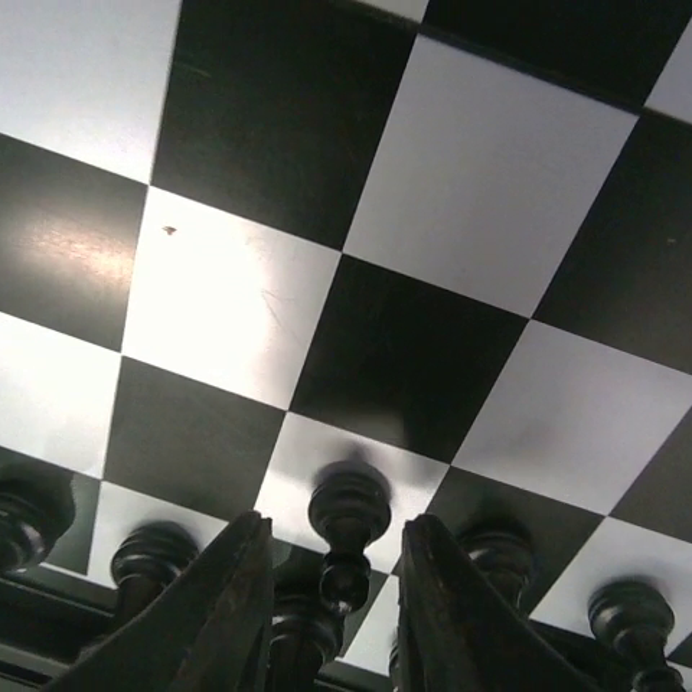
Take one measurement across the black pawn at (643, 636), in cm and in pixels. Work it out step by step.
True size ~ 1.3 cm
Opposite edges: (600, 642), (669, 633)
Apparent size = sqrt((669 - 600)**2 + (642 - 633)**2) = 70 px
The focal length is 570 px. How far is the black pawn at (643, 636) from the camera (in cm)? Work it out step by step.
Distance = focal length * true size / apparent size = 570 * 1.3 / 70 = 10.6 cm
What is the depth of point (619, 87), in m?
0.073
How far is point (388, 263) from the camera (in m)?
0.088
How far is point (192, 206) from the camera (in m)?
0.088
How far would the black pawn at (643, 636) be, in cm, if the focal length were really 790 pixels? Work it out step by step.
Distance = focal length * true size / apparent size = 790 * 1.3 / 70 = 14.7 cm
